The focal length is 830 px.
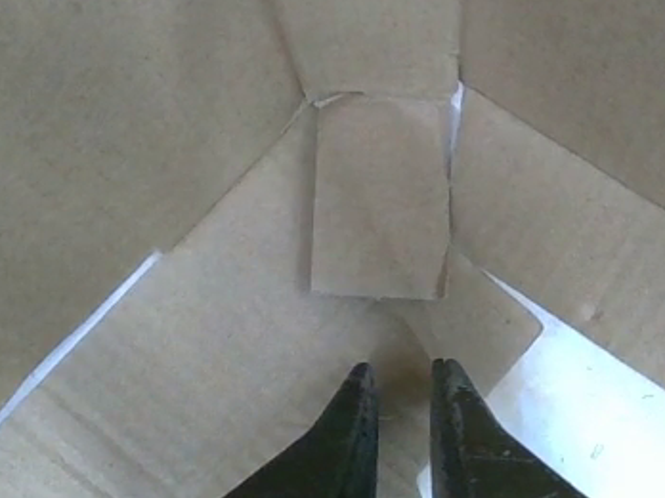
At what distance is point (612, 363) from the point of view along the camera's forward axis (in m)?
0.153

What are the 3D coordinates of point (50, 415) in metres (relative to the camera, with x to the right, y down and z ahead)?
(-0.051, 0.031, 0.156)

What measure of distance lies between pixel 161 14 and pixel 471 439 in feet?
0.223

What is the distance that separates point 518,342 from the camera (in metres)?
0.154

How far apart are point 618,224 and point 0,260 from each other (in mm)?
103

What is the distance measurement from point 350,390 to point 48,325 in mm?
55

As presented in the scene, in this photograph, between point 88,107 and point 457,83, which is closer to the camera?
point 88,107

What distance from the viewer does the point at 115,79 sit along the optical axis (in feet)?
0.373

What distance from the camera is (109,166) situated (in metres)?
0.127

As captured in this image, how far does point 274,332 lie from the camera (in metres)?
0.156

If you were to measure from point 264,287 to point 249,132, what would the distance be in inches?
1.15

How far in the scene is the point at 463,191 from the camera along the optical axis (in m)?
0.148

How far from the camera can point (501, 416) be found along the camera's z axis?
154 mm

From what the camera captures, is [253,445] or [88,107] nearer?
[88,107]

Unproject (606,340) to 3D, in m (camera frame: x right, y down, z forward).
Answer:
(0.052, 0.017, 0.152)

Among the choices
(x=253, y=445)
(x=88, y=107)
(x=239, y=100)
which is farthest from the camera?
(x=253, y=445)

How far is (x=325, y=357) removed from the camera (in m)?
0.156

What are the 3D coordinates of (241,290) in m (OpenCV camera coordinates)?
(-0.016, 0.008, 0.156)

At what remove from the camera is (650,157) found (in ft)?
0.407

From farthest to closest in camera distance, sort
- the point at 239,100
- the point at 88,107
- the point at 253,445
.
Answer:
the point at 253,445 > the point at 239,100 > the point at 88,107

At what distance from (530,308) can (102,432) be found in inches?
3.27

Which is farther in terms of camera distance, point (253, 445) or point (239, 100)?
point (253, 445)

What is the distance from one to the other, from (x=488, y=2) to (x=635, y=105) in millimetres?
26
